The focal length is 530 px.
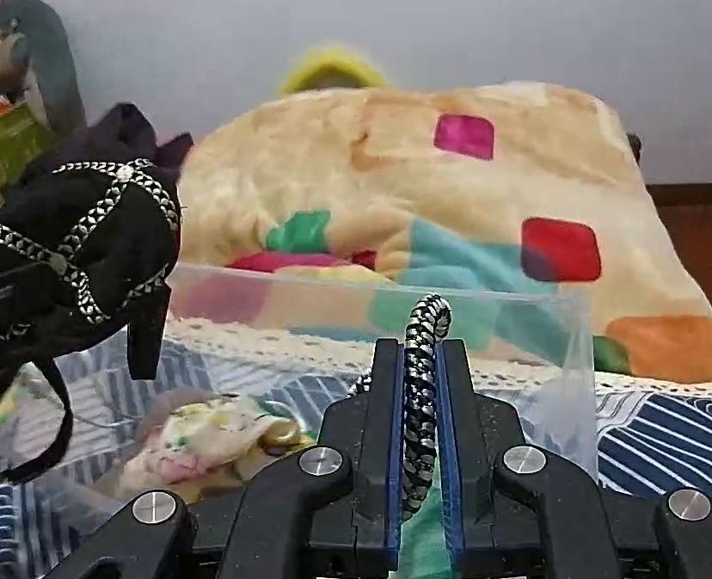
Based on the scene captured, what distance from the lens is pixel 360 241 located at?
572mm

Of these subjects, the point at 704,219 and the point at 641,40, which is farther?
the point at 704,219

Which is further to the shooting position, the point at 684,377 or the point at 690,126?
the point at 690,126

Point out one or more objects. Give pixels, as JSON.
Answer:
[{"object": "clear box", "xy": [376, 300]}, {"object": "braided bracelet", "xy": [425, 373]}]

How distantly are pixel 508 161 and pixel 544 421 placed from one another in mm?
476

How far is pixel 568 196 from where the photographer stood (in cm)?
60.3

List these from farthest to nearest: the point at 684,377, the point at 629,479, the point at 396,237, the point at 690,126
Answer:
the point at 690,126, the point at 396,237, the point at 684,377, the point at 629,479

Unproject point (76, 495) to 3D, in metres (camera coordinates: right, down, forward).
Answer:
(-0.111, 0.083, 0.179)

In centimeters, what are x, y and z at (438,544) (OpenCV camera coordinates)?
(2.9, 10.0, 19.0)

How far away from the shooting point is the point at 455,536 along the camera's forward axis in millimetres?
74

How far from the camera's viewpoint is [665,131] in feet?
4.598

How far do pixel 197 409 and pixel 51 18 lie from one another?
1755 mm

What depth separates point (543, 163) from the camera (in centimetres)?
66.8

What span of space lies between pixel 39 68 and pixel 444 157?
4.737ft

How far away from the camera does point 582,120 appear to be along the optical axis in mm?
715

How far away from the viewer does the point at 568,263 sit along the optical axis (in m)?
0.507

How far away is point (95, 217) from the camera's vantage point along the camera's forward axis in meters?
0.194

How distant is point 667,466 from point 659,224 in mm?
453
